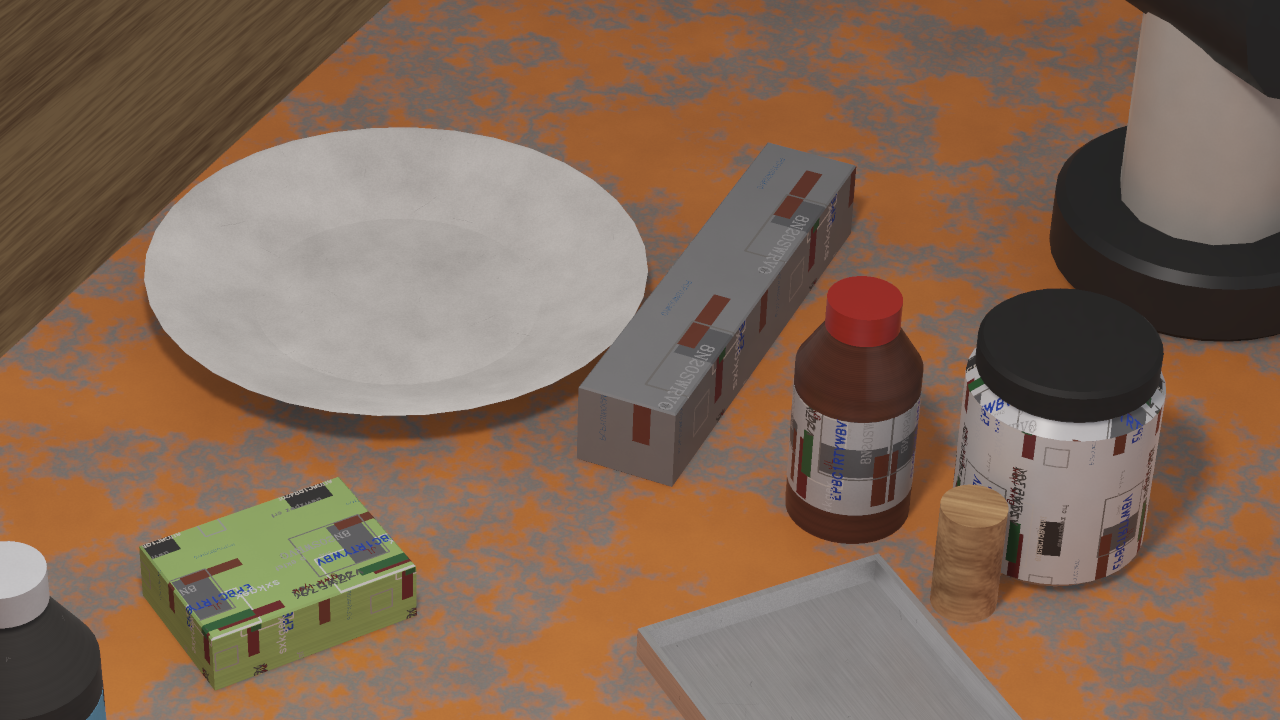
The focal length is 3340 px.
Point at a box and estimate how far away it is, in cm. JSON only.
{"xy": [277, 582], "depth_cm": 128.3}
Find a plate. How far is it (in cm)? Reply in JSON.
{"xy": [395, 271], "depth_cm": 149.1}
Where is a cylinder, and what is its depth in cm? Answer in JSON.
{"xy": [968, 553], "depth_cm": 129.6}
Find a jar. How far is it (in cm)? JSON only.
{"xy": [1064, 430], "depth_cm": 128.6}
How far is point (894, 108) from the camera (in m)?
1.622
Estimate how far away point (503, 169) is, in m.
1.535
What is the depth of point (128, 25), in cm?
345.2
